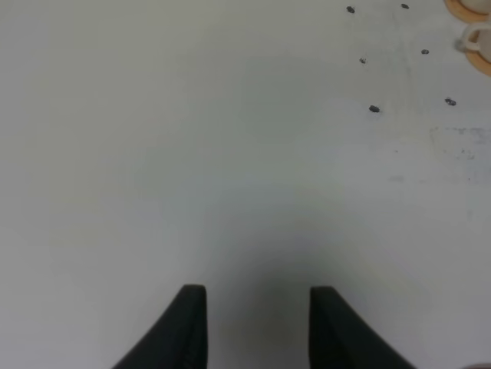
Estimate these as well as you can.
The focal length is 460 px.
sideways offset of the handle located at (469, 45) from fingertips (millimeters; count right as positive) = 209
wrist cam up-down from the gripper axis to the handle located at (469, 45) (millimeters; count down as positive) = -24
